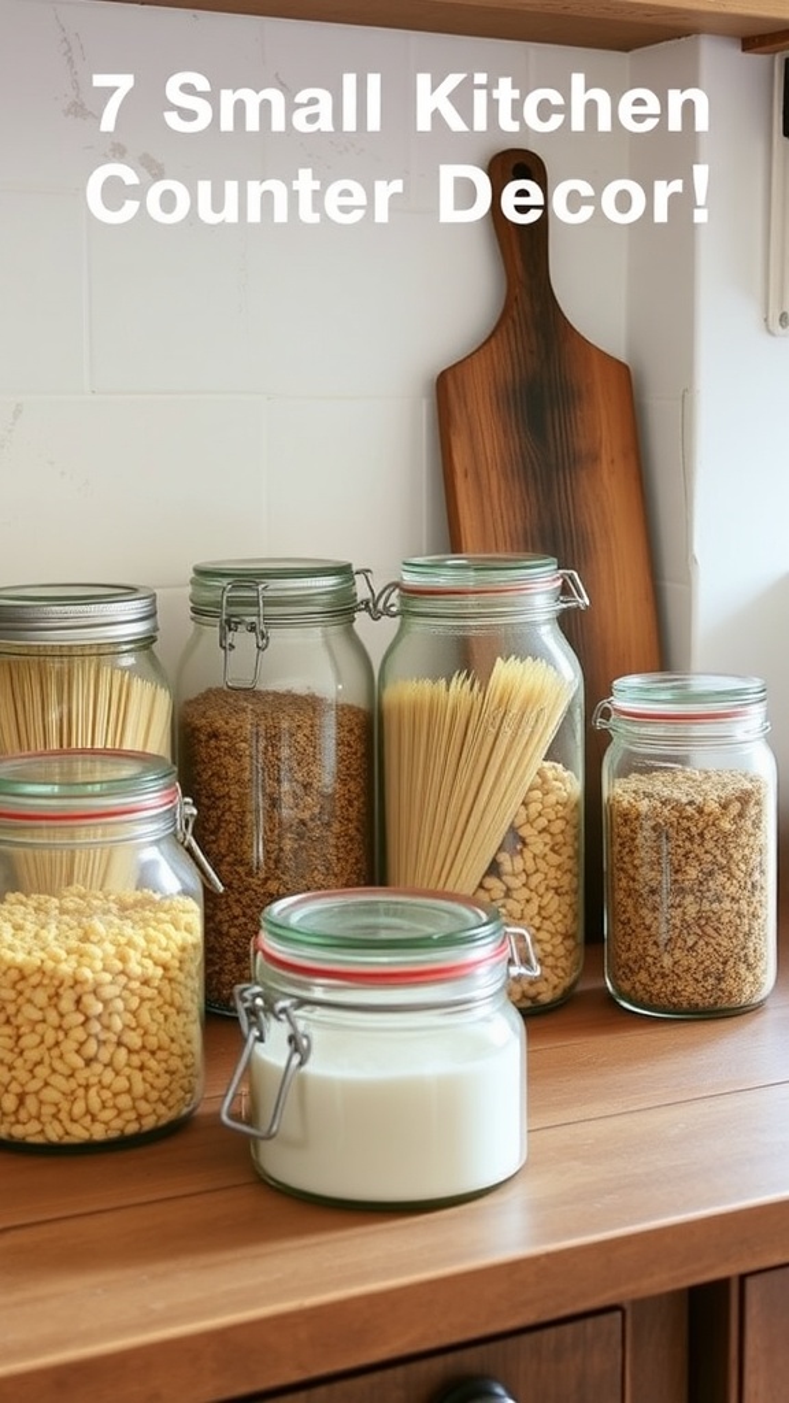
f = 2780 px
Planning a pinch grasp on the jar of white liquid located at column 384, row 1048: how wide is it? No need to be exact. The real-world width of the jar of white liquid located at column 384, row 1048 is close to 0.1 m.
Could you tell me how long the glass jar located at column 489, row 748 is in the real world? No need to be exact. A ruler laid along the glass jar located at column 489, row 748 would read about 0.2 m.
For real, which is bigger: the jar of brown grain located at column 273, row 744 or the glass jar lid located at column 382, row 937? For the jar of brown grain located at column 273, row 744 versus the glass jar lid located at column 382, row 937, the larger object is the jar of brown grain.
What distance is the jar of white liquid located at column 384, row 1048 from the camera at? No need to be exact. Judging by eye, the jar of white liquid located at column 384, row 1048 is 1.1 m from the camera.
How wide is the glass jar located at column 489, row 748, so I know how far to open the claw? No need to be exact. The real-world width of the glass jar located at column 489, row 748 is close to 0.1 m.
